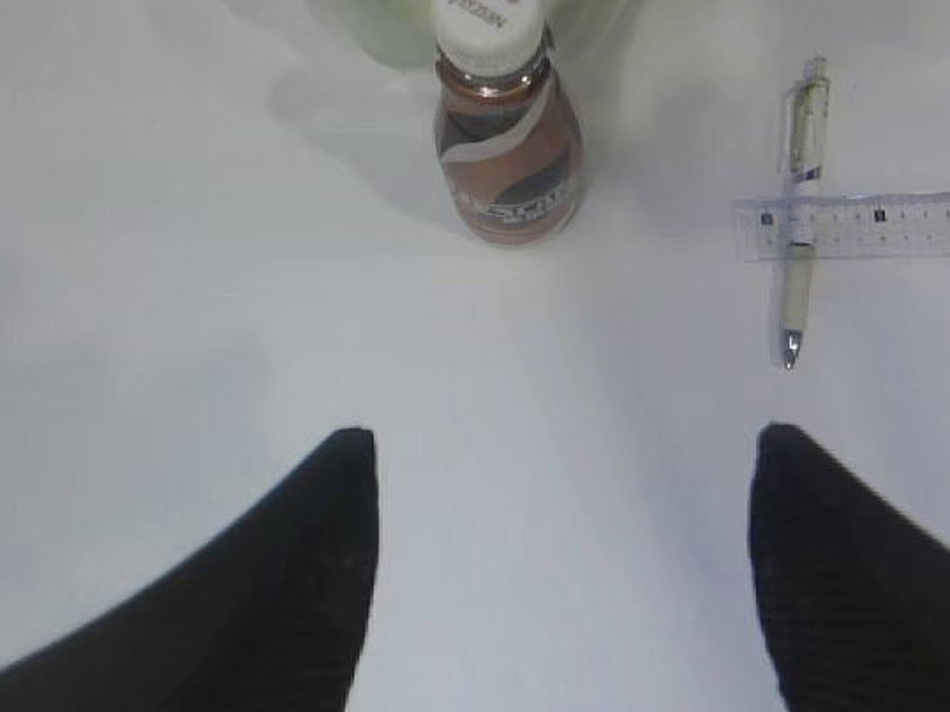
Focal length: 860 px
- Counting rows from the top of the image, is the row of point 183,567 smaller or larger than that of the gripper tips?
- The row number is larger for point 183,567.
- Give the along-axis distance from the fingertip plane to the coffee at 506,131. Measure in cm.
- I'd say 18.1 cm.
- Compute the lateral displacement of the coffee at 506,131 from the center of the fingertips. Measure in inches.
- Maybe 0.7 in to the left.
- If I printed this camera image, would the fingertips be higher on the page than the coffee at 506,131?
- No.
